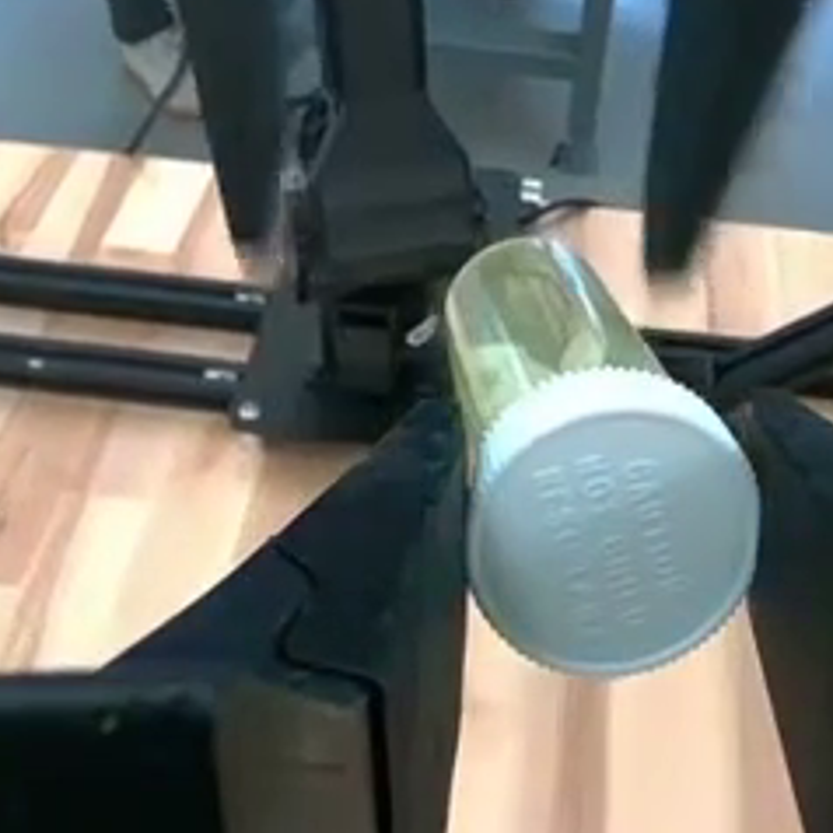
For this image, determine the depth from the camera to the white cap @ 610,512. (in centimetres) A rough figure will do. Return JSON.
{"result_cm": 9}

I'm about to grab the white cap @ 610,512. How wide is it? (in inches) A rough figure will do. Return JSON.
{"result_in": 1}

